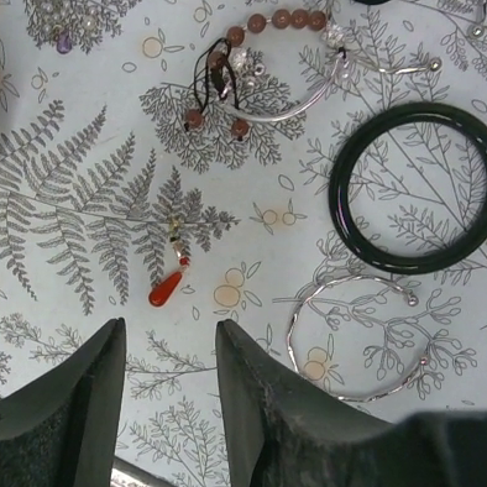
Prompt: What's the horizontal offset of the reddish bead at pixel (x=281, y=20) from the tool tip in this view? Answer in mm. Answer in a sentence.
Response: The lateral shift required before the jaws line up with the reddish bead at pixel (x=281, y=20) is 47mm to the right.

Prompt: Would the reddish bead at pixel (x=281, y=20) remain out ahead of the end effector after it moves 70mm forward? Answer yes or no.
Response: yes

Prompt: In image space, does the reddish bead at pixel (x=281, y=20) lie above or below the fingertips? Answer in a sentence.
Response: In the frame, the reddish bead at pixel (x=281, y=20) is above the fingertips.

